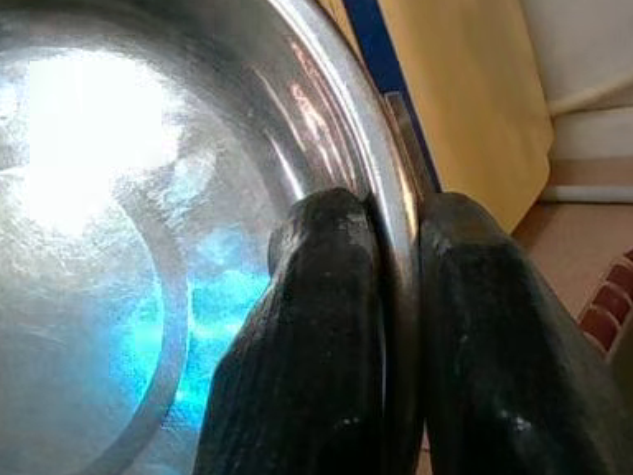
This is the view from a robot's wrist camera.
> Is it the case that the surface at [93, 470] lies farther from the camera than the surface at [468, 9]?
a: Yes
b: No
b
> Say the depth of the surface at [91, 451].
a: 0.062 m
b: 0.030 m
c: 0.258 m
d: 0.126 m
d
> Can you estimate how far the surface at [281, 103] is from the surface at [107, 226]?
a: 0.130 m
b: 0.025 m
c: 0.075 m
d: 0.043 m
d
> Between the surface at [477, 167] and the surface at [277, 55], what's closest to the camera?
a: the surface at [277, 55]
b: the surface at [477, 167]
a
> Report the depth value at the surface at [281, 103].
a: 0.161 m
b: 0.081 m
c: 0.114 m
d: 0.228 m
c
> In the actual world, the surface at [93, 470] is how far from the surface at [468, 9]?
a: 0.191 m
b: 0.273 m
b
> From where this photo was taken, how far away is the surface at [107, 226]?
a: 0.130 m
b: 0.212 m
a
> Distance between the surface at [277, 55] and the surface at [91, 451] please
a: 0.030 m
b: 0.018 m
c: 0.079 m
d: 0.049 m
c
